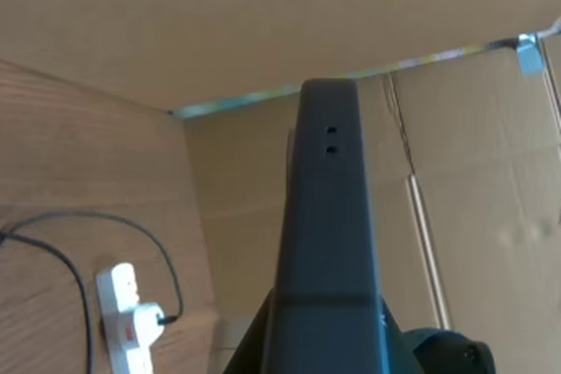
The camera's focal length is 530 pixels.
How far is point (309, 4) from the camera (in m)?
0.64
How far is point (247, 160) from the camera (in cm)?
109.9
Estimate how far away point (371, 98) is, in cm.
107.0
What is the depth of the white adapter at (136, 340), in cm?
66.0
